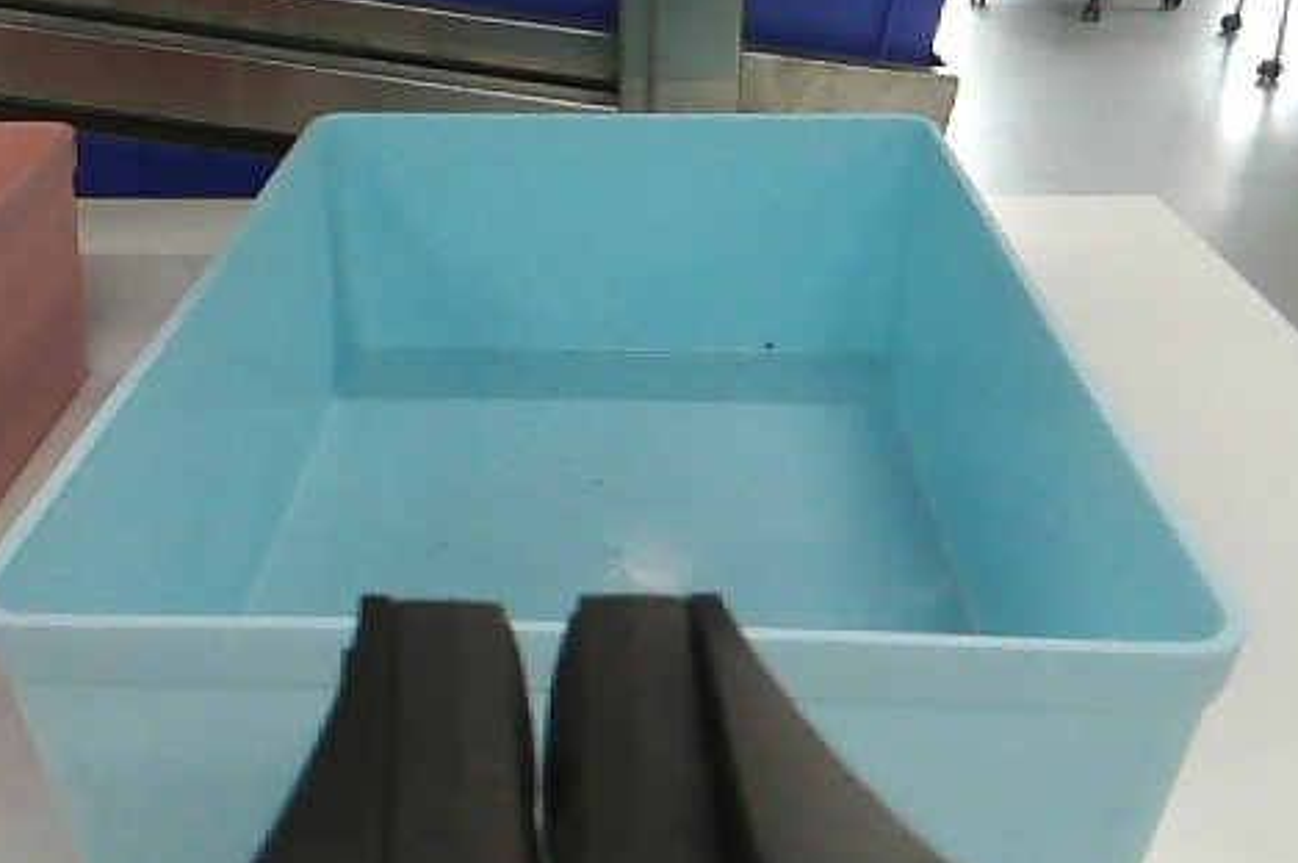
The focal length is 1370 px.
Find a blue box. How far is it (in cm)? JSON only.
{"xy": [615, 452], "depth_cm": 48.7}
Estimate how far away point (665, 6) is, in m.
0.66
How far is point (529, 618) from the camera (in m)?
0.41
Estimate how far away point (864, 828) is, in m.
0.08
